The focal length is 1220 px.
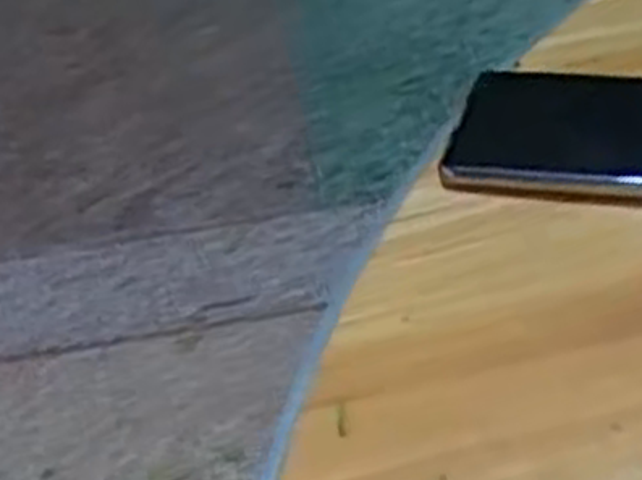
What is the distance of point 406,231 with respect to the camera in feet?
1.563

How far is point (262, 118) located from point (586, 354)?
3.998 ft

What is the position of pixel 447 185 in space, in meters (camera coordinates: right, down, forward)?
(0.050, -0.022, 0.483)

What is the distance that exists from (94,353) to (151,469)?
184 millimetres

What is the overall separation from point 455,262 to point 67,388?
1013 millimetres

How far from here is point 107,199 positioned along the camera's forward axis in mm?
1577

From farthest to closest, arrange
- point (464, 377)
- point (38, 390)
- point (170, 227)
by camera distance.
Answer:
1. point (170, 227)
2. point (38, 390)
3. point (464, 377)

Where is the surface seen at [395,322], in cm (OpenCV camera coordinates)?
(2.7, 3.0, 43.8)

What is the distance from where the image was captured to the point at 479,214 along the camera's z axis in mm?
475

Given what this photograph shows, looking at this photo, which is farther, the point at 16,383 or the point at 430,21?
the point at 430,21

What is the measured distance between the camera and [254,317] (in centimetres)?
145.2

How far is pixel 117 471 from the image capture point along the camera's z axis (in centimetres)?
131.7

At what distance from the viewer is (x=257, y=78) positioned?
5.353 feet

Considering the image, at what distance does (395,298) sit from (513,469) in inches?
3.55

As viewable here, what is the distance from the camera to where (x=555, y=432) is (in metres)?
0.389

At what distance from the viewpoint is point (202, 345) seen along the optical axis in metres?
1.434

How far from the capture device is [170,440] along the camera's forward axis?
1.333 metres

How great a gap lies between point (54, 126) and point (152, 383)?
401 millimetres

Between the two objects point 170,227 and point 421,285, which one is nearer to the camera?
point 421,285

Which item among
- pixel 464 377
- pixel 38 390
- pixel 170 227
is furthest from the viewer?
pixel 170 227

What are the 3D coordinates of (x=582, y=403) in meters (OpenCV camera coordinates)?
(0.086, 0.054, 0.395)

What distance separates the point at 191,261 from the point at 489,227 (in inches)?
41.77
